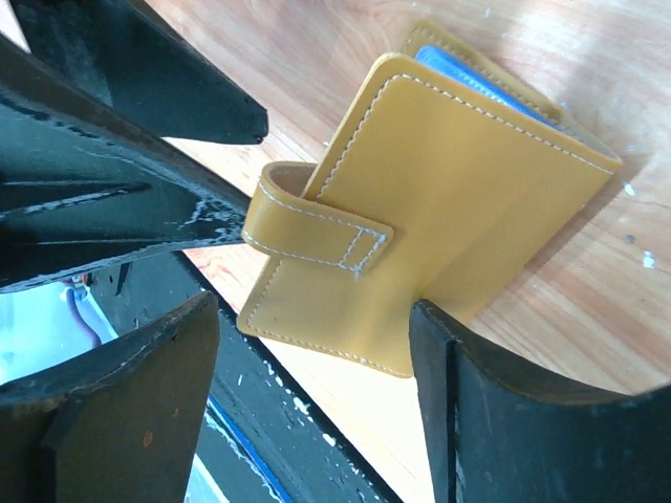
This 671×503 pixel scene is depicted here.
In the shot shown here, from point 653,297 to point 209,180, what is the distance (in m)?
0.129

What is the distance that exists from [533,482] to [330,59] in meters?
0.173

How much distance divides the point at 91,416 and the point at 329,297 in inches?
3.08

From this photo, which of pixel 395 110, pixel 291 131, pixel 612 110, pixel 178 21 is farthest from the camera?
pixel 178 21

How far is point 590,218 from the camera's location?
0.445 ft

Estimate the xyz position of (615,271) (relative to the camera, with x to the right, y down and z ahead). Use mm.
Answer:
(83, 6, 134)

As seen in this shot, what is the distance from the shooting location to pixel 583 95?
5.18 inches

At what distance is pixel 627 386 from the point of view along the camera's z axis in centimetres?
13.7

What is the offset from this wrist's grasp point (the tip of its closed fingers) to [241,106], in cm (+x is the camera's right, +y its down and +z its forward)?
(-2.7, -7.1, 1.5)

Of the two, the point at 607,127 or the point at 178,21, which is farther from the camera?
the point at 178,21

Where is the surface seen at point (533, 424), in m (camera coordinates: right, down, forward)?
(0.025, 0.022, 0.057)

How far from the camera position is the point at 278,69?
0.688 ft

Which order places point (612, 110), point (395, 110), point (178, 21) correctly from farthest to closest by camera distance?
point (178, 21) > point (612, 110) > point (395, 110)

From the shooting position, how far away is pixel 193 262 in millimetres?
291

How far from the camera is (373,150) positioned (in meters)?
0.111

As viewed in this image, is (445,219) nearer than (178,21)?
Yes

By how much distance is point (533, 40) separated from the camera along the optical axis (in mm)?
137

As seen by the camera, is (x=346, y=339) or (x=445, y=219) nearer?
(x=445, y=219)

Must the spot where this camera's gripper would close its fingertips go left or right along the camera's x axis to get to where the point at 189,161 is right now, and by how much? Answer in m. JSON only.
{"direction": "left", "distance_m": 0.031}

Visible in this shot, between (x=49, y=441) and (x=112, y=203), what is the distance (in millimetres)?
74

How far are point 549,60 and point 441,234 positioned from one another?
0.064m

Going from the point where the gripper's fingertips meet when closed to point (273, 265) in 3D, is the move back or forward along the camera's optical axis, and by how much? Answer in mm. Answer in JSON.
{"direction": "back", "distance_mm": 19}

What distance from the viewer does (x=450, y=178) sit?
11.7 cm

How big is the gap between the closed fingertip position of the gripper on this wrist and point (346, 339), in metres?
0.016

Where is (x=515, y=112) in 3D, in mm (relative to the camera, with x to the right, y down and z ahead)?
(43, -33, 108)

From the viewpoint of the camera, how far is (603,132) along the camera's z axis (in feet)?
0.426

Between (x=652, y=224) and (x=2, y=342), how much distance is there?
2.701 ft
